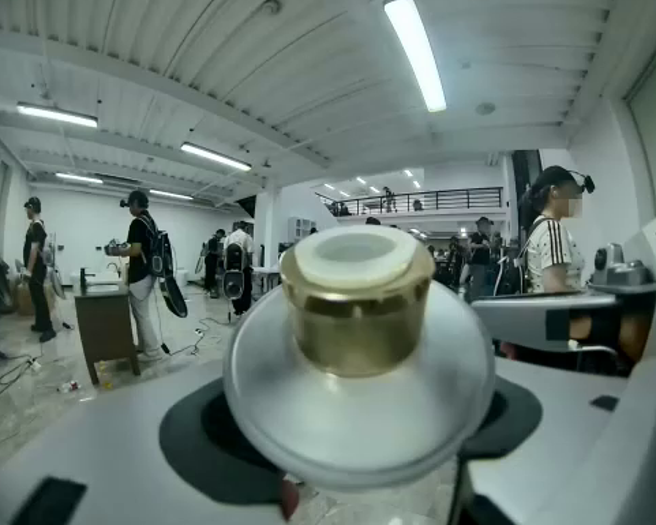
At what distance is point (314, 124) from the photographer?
8.133ft

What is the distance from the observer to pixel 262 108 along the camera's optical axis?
6.950ft

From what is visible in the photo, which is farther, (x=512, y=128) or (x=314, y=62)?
(x=512, y=128)

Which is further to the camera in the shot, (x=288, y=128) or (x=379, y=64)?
(x=288, y=128)

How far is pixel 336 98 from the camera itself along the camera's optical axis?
1.93m

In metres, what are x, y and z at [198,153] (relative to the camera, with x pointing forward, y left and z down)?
(2.564, 1.917, -1.546)

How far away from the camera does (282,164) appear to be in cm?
380.1

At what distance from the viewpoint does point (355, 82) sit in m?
1.64

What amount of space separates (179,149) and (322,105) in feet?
8.99

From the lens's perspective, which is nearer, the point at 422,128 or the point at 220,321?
the point at 422,128

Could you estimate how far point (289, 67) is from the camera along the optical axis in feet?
4.87

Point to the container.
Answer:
(353, 355)

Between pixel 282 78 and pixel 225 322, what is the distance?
3.31 m

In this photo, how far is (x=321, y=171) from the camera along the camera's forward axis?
12.324 ft

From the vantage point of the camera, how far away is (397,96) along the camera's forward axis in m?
1.77

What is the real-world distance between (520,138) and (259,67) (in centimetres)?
320.4

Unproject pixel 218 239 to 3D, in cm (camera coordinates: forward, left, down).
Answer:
(464.3, 258.5, -52.5)

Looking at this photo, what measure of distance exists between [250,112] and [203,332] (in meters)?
2.93
